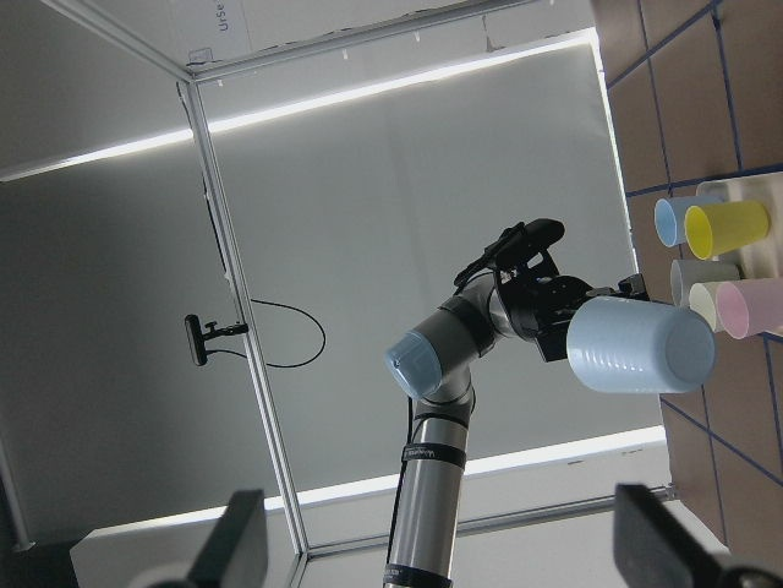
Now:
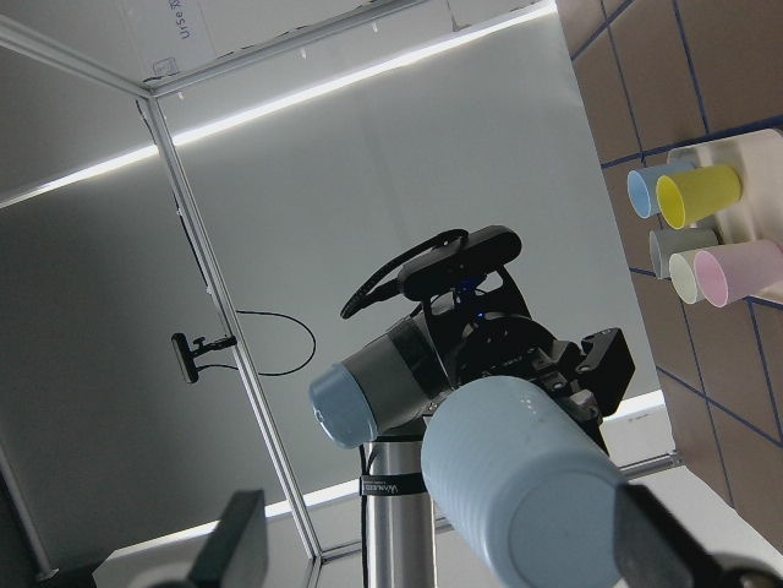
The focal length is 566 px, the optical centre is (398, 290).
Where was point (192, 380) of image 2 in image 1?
[201, 362]
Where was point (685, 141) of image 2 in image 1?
[716, 175]
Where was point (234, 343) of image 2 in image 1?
[245, 331]
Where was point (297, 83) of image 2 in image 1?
[330, 86]
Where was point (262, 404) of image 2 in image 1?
[266, 395]
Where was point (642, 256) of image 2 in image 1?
[662, 284]
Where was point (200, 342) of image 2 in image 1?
[211, 326]
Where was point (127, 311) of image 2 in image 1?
[137, 292]
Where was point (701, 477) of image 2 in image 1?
[696, 512]
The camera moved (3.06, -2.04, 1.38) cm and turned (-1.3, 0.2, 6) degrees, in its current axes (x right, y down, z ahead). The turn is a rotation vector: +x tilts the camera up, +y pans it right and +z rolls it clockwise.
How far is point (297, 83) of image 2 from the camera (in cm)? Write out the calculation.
Match in image 1: (330, 86)
Lens distortion: small
With the camera's turn undone = (330, 86) rotated by (1.3, -0.2, -6) degrees = (306, 80)
Parallax in x = 306 - 297 = 9 px, too small to triangulate
Estimated depth ≈ 245.4 cm
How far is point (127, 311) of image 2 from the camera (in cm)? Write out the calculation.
Match in image 1: (137, 292)
Lens distortion: small
With the camera's turn undone = (137, 292) rotated by (1.3, -0.2, -6) degrees = (136, 307)
Parallax in x = 136 - 127 = 9 px, too small to triangulate
Estimated depth ≈ 258.1 cm
